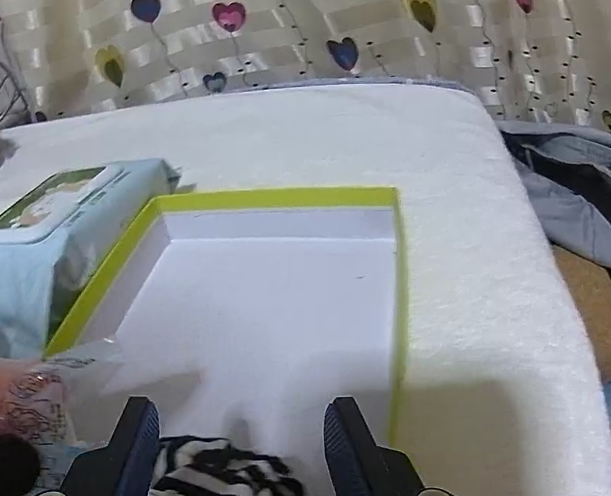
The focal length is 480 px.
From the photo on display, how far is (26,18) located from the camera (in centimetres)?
57.7

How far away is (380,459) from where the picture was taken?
9.1cm

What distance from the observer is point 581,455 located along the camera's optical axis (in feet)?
0.511

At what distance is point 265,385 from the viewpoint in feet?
0.671

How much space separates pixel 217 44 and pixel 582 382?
658 mm

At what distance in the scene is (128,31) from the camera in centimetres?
63.7

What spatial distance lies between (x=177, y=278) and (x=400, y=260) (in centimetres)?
12.8

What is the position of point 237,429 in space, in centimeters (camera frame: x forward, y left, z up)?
(18.7, 2.7, -7.5)

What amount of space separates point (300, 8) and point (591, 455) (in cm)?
65.5

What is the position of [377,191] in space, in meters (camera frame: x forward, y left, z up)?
(0.265, -0.041, 0.032)

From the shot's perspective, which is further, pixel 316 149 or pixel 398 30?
pixel 398 30

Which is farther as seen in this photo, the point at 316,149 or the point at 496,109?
the point at 496,109

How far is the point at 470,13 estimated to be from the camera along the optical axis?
1.929ft

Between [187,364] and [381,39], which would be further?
[381,39]

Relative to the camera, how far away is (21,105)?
2.589 ft

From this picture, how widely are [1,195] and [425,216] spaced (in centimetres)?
42.4

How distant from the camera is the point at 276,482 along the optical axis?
0.444 feet

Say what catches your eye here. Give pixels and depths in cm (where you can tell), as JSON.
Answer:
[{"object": "black-and-white striped sock roll", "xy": [229, 489], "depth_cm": 12.9}, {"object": "box", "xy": [393, 267]}]
